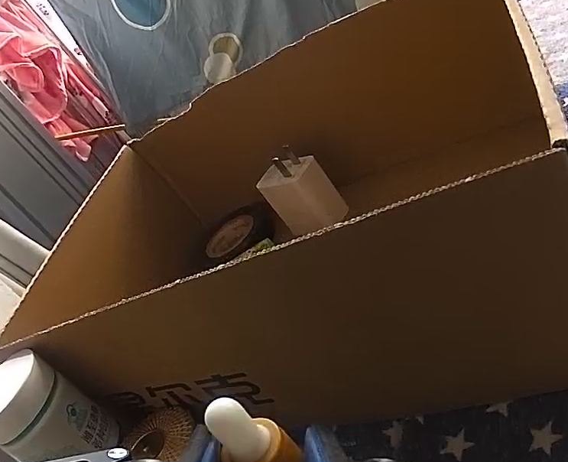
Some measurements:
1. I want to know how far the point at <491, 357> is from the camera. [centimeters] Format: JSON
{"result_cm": 20.3}
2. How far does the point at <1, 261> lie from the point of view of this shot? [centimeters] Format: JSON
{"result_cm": 125.7}
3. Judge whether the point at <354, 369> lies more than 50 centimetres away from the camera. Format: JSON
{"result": false}
